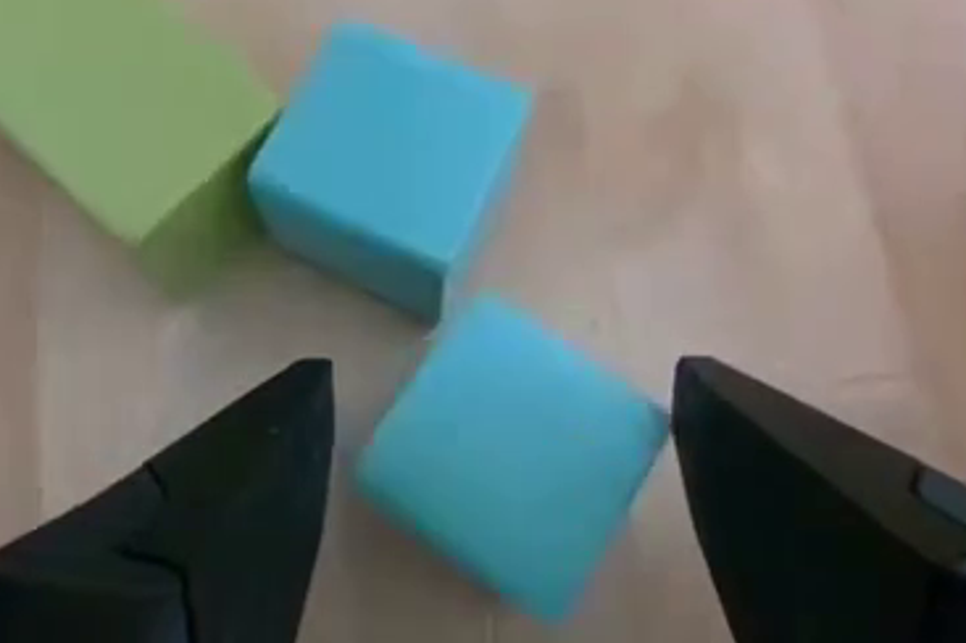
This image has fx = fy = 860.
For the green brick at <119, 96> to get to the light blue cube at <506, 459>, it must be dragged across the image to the right.
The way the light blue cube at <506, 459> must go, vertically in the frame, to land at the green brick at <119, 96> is up.
